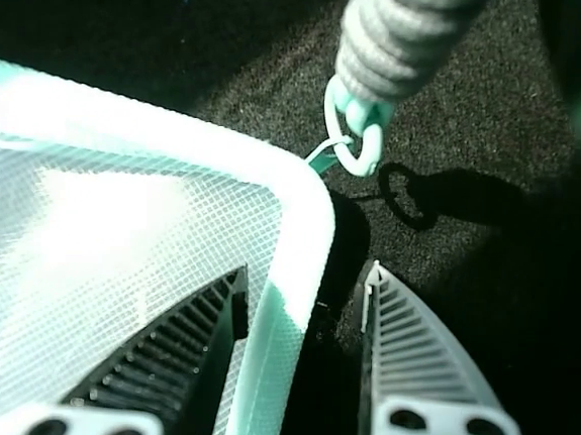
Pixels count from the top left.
camera-to-pouch @ (120,224) distance (meters): 0.145
the point at (405,375) depth (meters): 0.091
the pouch @ (120,224)–the point at (388,250) distance (meters): 0.087
the point at (402,379) depth (from camera) (meters): 0.090
the point at (33,41) observed depth (meters): 0.149
distance camera to the point at (393,426) (meters): 0.078
